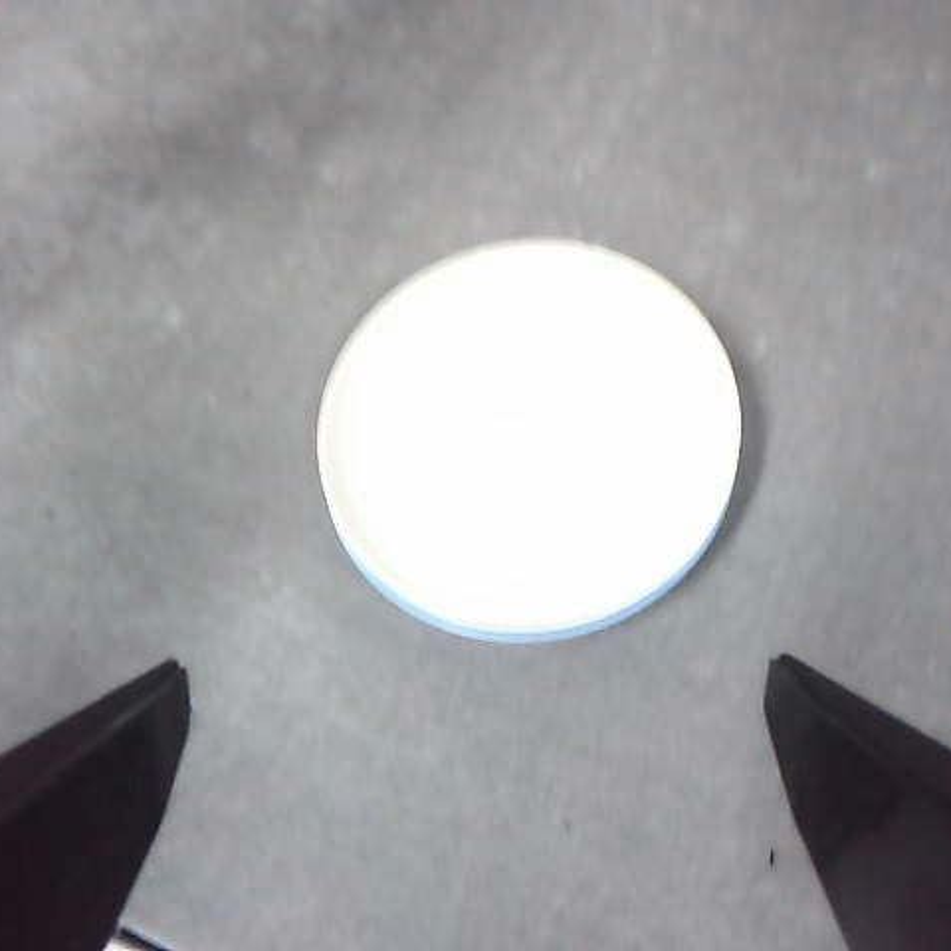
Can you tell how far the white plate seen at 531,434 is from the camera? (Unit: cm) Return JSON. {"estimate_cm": 46.3}
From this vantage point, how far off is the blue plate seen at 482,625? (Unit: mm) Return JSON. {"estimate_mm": 407}
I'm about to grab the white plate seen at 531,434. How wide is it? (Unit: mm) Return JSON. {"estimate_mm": 213}
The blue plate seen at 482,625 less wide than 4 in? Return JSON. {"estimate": false}
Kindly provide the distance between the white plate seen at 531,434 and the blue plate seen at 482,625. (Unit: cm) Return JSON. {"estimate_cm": 10.8}
